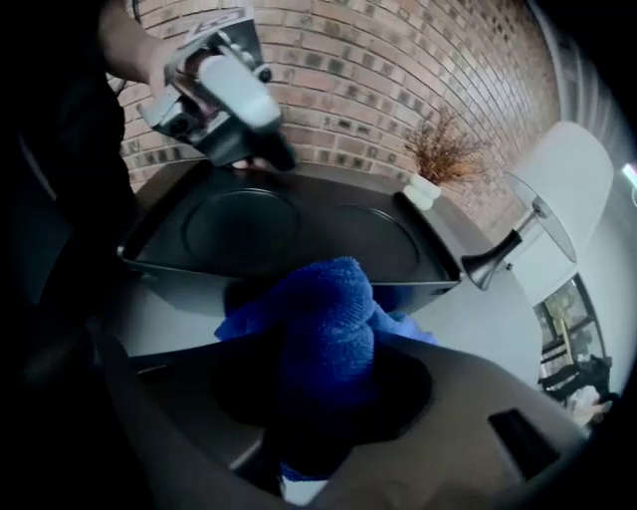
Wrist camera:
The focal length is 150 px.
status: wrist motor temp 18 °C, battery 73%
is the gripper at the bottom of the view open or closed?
it looks closed around the blue cloth.
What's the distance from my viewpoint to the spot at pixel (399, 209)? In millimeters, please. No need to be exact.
Approximately 163 millimetres
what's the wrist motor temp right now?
18 °C
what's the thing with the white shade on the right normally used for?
lighting up a room
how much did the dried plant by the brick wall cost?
can't tell from the photo
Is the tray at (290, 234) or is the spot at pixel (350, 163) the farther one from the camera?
The spot at pixel (350, 163)
